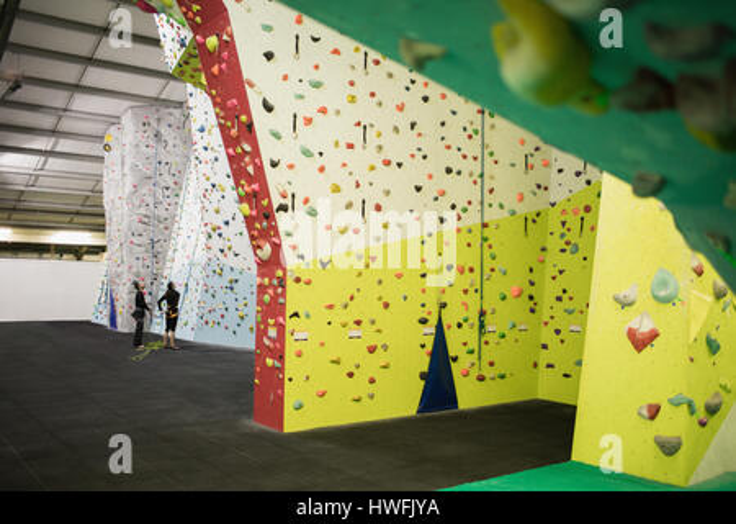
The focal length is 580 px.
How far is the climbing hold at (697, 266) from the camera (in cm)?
330.9
